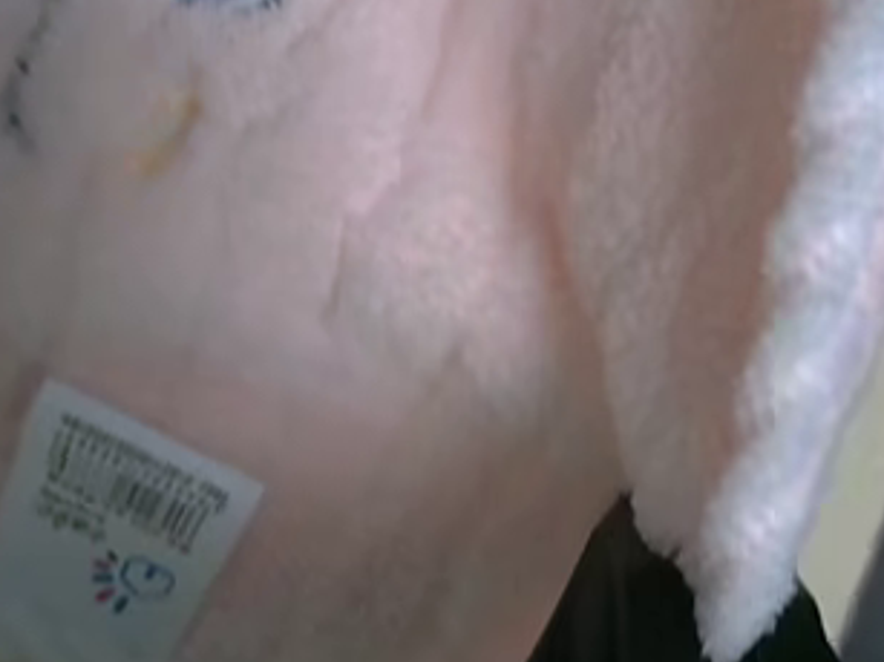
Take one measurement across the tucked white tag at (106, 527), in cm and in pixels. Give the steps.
Physical span ~ 3.1 cm
Edges: (10, 479), (210, 579)
Span in pixels = sqrt((210 - 10)**2 + (579 - 479)**2) = 224 px
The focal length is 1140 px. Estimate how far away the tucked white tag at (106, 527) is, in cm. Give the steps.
Distance = focal length * physical span / span in pixels = 1140 * 3.1 / 224 = 15.8 cm
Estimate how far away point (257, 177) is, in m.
0.155
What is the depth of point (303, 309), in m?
0.159
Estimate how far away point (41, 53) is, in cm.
14.7
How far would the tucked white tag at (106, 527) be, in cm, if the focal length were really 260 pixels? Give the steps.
Distance = focal length * physical span / span in pixels = 260 * 3.1 / 224 = 3.6 cm
